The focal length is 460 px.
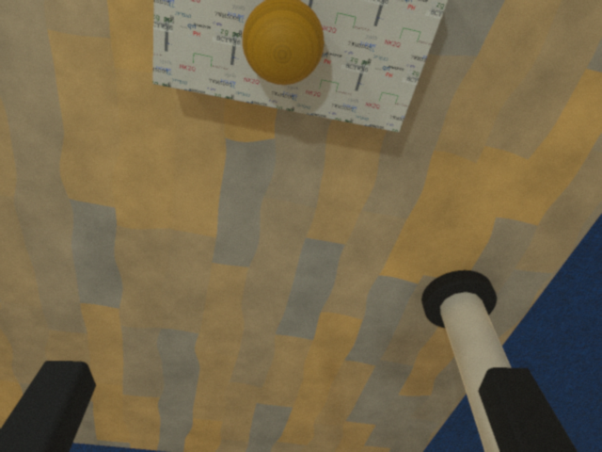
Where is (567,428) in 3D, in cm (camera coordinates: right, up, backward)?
(115.9, -88.1, -197.9)

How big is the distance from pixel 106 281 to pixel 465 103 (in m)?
0.459

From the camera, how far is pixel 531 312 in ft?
4.995

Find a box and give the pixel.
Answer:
(345,76)

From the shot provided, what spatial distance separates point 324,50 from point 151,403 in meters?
0.626

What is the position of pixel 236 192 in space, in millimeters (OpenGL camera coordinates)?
(-69, 36, -490)

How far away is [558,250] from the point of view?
543 mm

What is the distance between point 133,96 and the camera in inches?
16.71

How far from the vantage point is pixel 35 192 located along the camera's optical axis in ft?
1.600

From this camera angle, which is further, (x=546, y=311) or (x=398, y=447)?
(x=546, y=311)

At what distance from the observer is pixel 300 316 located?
611mm

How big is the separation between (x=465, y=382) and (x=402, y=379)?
230 mm

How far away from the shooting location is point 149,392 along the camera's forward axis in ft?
2.342

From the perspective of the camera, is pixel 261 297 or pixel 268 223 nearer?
pixel 268 223

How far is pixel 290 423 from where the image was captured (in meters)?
0.773

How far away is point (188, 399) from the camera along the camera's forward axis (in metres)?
0.727

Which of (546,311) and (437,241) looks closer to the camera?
(437,241)

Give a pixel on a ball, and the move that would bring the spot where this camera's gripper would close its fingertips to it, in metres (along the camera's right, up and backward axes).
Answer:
(283,40), offset (-0.008, 0.151, -0.188)

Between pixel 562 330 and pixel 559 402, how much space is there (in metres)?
0.468
